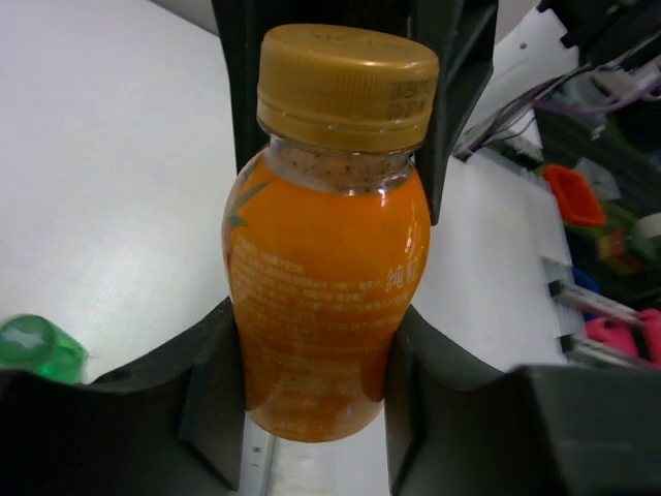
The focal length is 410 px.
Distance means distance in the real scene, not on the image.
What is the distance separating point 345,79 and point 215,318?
0.072 m

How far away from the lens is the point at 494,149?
953mm

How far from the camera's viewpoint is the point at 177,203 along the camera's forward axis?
487 millimetres

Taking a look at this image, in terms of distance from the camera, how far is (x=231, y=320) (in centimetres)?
11.2

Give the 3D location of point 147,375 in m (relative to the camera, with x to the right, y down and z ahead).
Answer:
(-0.033, 0.022, 0.072)

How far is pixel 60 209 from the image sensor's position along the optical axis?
16.43 inches

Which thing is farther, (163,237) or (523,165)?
(523,165)

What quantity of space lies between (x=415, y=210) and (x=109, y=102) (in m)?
0.539

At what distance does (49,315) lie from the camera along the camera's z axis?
370mm

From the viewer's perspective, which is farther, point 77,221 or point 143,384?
point 77,221

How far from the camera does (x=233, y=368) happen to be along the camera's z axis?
11.2cm

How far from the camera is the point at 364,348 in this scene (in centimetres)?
10.3

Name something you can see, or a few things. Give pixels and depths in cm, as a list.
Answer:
- bottle [325, 280]: 8.7 cm
- green cap [36, 348]: 22.7 cm

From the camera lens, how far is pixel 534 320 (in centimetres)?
73.0

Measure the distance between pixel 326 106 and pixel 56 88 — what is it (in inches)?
21.46

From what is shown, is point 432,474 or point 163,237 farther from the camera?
point 163,237

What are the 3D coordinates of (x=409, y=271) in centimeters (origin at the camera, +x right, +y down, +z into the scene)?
(1.8, 0.4, 9.5)

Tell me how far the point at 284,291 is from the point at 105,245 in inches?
15.94
